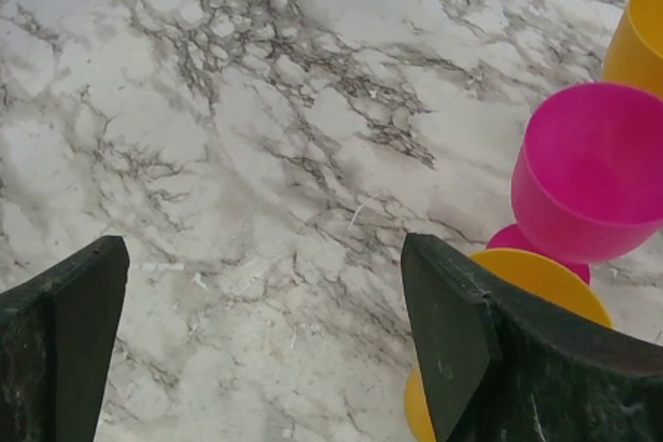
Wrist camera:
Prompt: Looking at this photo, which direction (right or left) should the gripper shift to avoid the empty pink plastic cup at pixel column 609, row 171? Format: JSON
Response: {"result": "left"}

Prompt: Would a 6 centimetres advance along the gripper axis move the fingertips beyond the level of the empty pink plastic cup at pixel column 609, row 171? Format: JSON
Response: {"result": false}

